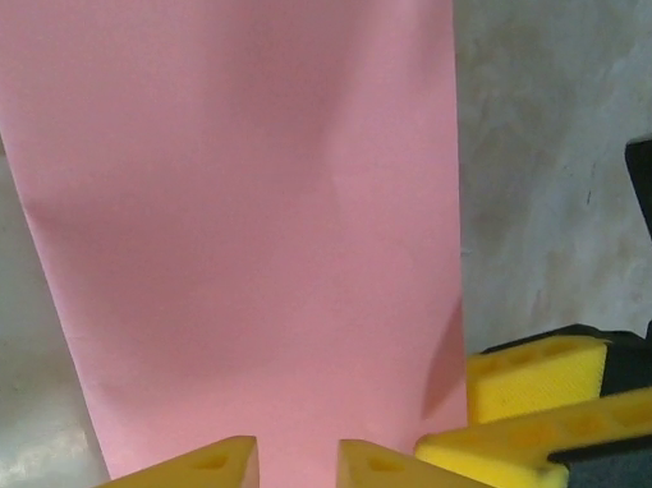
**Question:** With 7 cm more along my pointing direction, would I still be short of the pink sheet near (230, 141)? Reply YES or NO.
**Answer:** NO

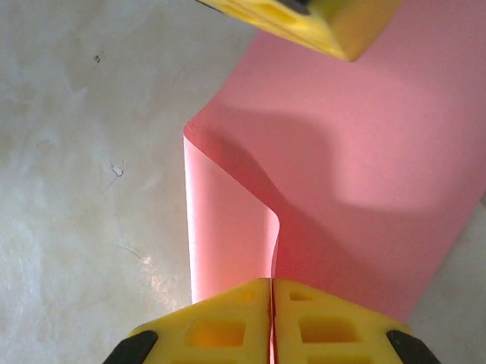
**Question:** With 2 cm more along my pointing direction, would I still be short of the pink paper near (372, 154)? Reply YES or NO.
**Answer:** YES

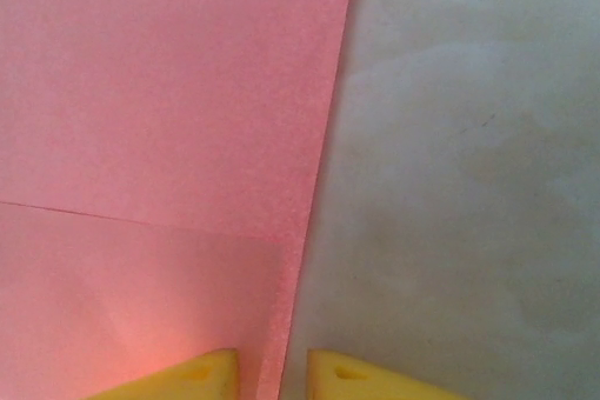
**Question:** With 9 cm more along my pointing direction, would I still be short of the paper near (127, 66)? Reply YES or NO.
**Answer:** NO

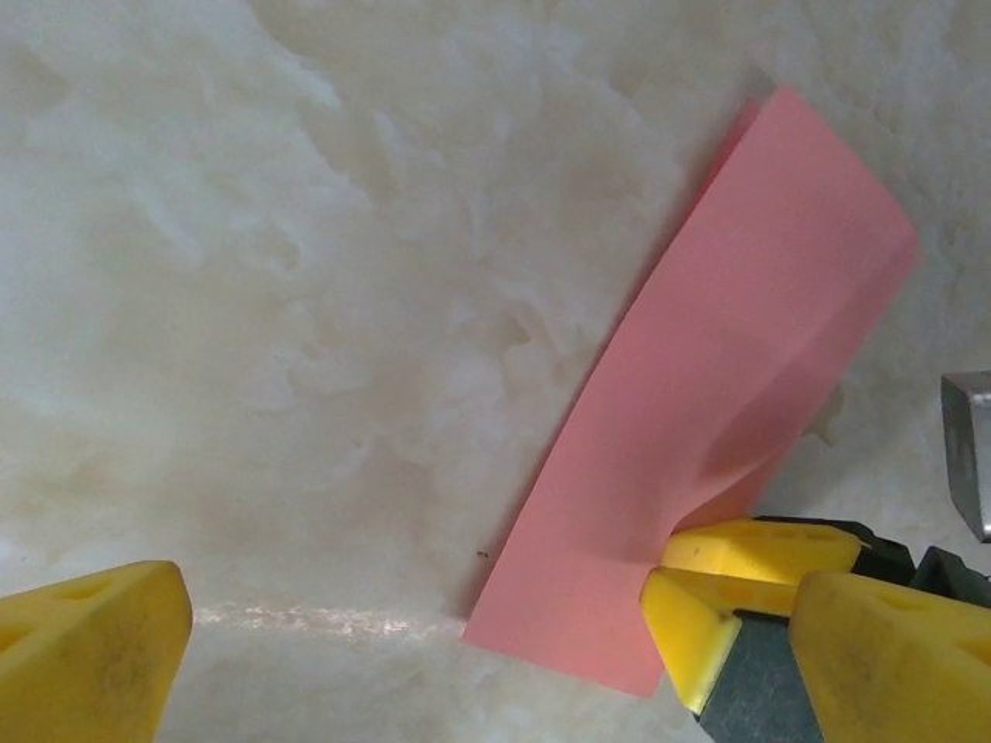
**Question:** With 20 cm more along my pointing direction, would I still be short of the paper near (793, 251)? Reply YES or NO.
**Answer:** NO

